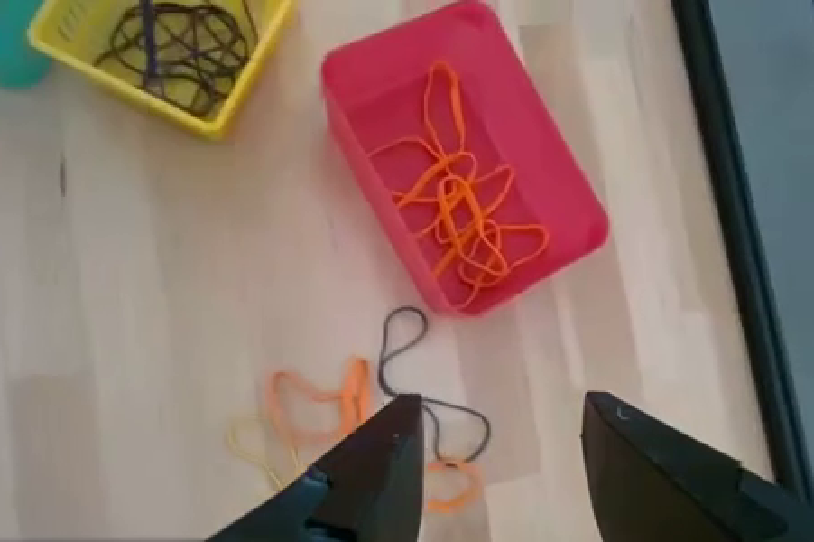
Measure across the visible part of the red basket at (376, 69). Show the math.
True size ≈ 13.5 cm
Edge pixels: (371, 203), (544, 106)
Size in pixels = √((544 - 371)² + (203 - 106)²) = 198 px
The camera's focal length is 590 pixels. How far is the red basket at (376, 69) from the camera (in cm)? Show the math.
Depth = focal length × true size / size in pixels = 590 × 13.5 / 198 = 40.2 cm
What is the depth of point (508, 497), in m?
0.416
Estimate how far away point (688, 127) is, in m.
0.489
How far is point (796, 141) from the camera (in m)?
1.471
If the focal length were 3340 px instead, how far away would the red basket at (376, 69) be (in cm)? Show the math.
Depth = focal length × true size / size in pixels = 3340 × 13.5 / 198 = 227.7 cm
